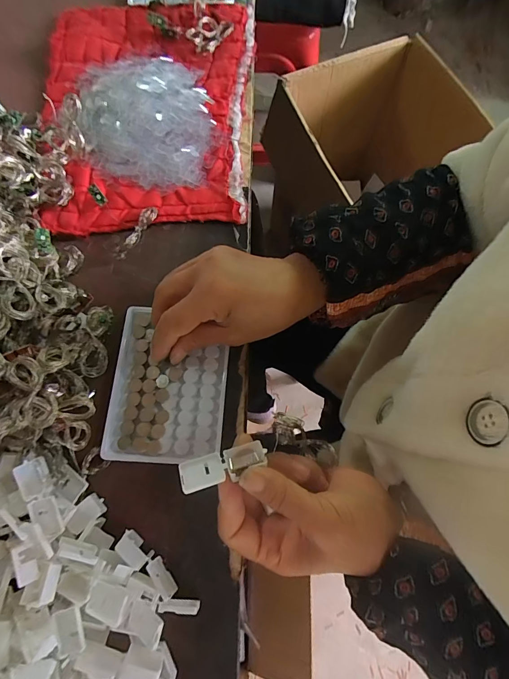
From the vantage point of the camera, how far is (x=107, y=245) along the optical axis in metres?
0.34

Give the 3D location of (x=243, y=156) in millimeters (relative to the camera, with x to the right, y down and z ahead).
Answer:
(-12, -195, 367)

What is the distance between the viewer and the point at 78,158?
35.5 centimetres

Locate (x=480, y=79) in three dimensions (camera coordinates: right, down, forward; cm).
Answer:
(85.0, -97.7, 129.5)

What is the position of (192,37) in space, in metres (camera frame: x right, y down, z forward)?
(-0.071, -0.346, 0.396)

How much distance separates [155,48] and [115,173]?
7.01 inches

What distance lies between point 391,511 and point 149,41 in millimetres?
543

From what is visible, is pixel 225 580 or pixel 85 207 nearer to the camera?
pixel 225 580

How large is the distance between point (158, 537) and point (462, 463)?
0.22 m

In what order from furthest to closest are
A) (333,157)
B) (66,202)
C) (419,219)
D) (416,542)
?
(333,157) > (66,202) > (419,219) > (416,542)

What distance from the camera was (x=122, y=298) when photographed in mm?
319

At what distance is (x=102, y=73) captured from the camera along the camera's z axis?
384 millimetres

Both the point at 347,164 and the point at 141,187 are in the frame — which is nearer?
the point at 141,187

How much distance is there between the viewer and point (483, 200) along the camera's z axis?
10.35 inches

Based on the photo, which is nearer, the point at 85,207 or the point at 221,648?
the point at 221,648

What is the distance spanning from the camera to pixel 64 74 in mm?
386

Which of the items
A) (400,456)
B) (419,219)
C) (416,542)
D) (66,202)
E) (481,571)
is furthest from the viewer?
(66,202)

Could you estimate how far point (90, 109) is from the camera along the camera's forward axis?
1.168ft

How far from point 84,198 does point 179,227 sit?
3.86 inches

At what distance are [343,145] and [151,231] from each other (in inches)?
31.21

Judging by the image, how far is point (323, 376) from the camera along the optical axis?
0.45 m

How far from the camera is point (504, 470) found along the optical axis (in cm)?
17.0

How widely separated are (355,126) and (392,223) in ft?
2.50
